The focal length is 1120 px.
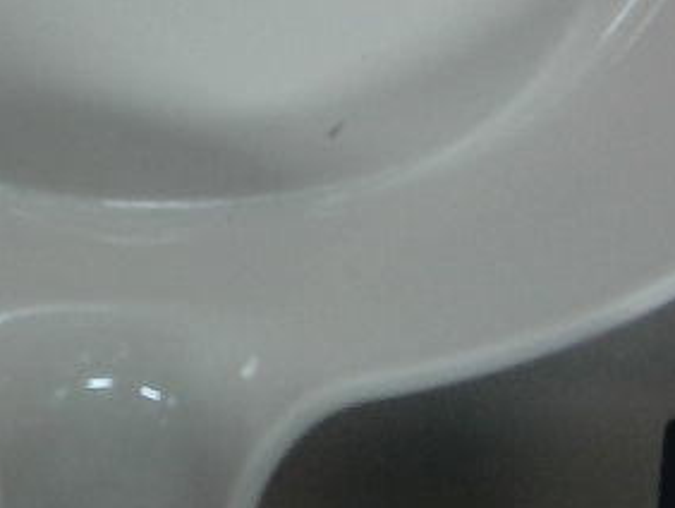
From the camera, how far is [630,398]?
0.217 meters

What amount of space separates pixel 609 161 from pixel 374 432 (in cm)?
6.3

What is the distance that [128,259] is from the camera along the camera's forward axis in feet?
0.576

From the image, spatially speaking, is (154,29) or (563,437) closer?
(154,29)

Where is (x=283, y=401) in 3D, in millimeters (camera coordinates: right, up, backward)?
(-8, -21, -164)

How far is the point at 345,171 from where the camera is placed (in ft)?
0.628

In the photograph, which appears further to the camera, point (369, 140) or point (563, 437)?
point (563, 437)

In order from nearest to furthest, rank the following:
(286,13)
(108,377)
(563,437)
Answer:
(108,377)
(286,13)
(563,437)

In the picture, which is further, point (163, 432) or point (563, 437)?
point (563, 437)

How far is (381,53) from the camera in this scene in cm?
19.0

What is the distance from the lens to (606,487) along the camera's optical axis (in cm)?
21.9

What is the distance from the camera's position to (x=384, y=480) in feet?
0.679

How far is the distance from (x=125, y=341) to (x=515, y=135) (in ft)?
0.249

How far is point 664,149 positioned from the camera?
0.600 feet

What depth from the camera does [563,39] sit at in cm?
19.7

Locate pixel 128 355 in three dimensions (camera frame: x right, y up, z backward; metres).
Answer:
(-0.031, -0.015, -0.164)

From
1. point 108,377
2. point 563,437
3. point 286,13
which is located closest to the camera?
point 108,377

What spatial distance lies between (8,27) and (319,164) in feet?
0.184

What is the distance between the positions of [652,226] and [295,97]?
0.060 metres

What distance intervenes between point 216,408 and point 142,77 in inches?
2.18

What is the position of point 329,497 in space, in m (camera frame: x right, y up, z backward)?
(-0.002, -0.043, -0.205)

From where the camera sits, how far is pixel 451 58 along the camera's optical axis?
193 mm
